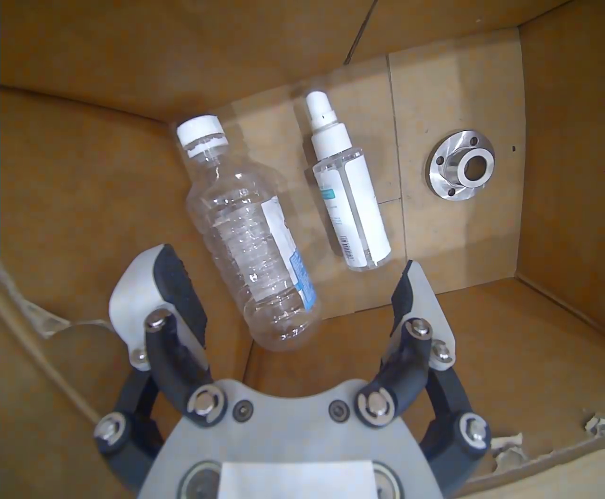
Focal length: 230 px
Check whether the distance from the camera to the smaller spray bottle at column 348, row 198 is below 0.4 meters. Yes.
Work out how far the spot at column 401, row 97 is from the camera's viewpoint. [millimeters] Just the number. 173
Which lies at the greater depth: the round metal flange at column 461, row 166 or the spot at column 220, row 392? round metal flange at column 461, row 166
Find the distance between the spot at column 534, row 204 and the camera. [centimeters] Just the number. 18.4
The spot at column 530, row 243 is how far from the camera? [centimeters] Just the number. 19.7
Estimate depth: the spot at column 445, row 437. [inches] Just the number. 2.4
